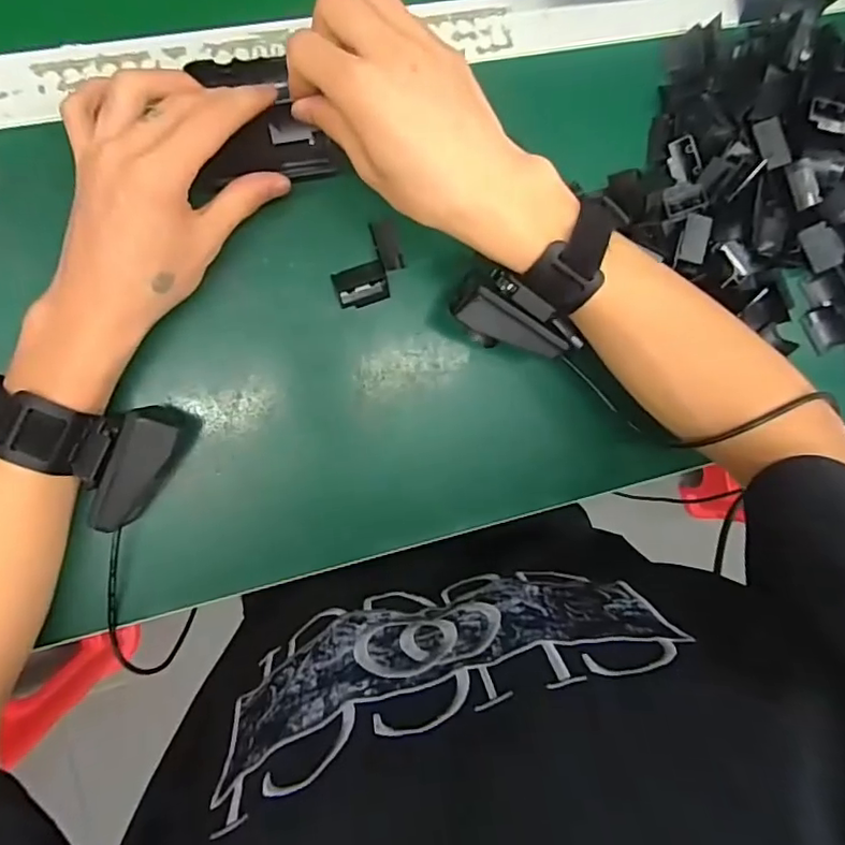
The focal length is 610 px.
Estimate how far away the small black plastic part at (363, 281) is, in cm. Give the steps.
Edge pixels: (334, 293), (388, 277)
True size ≈ 3.5 cm
Size in pixels = √((388 − 334)² + (293 − 277)²) = 56 px
Distance = focal length × true size ÷ size in pixels = 610 × 3.5 ÷ 56 = 38.1 cm
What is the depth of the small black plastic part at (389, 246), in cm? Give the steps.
Edge pixels: (380, 220), (394, 271)
True size ≈ 3.3 cm
Size in pixels = √((394 − 380)² + (271 − 220)²) = 53 px
Distance = focal length × true size ÷ size in pixels = 610 × 3.3 ÷ 53 = 38.0 cm
